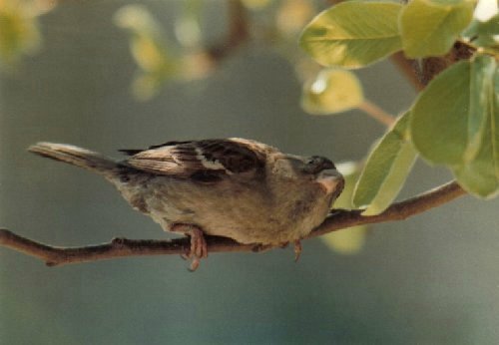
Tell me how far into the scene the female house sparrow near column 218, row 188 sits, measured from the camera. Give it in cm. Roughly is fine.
56
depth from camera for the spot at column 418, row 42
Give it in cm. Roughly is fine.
32
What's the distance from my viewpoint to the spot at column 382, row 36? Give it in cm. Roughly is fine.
34
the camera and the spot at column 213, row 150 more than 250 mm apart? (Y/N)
Y.
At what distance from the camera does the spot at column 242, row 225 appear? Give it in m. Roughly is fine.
0.52
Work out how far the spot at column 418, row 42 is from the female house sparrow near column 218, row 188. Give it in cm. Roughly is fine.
25
